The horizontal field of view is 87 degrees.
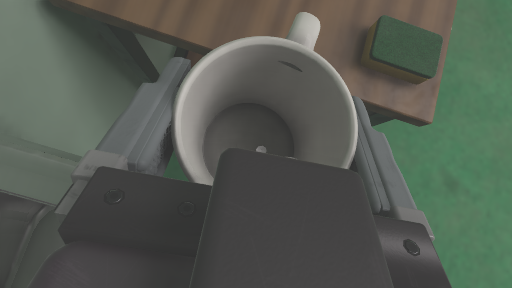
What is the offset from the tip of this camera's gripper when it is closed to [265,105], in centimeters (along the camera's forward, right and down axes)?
(4.9, 0.2, -0.3)

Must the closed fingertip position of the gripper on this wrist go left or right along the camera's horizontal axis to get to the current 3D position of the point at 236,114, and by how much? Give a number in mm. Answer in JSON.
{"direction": "left", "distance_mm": 19}

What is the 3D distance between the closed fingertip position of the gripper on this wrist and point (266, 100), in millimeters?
39

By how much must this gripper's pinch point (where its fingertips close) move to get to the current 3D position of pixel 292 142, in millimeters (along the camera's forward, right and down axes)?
(50, 23, 25)

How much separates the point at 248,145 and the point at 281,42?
0.313 feet

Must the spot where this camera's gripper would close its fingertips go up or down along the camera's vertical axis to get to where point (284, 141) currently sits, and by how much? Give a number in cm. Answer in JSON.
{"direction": "down", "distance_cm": 2.4}

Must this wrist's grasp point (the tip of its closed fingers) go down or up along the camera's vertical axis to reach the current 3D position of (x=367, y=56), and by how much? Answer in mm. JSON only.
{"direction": "up", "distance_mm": 92}

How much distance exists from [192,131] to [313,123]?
70 mm

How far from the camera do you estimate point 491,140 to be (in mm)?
1255

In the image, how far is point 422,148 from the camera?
3.974 feet

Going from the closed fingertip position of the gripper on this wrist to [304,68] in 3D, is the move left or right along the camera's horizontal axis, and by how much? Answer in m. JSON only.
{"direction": "right", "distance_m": 0.019}

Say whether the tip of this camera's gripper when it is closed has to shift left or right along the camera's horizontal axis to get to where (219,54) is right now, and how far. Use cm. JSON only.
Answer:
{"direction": "left", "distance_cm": 2.0}

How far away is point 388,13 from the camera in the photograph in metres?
0.405

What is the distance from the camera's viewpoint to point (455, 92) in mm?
1263

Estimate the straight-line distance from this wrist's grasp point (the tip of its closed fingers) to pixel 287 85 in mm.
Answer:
15

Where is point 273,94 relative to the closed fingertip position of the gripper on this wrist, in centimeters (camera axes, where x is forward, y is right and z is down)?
(2.3, 0.7, -0.6)

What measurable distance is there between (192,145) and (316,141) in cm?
7.1

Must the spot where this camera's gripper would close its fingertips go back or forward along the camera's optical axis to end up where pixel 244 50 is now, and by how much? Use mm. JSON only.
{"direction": "back", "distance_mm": 33}

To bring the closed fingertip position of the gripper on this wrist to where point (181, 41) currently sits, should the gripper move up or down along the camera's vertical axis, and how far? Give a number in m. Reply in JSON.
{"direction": "up", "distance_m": 0.113}

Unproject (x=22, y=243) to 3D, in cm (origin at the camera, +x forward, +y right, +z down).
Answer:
(32.2, -27.6, 11.8)
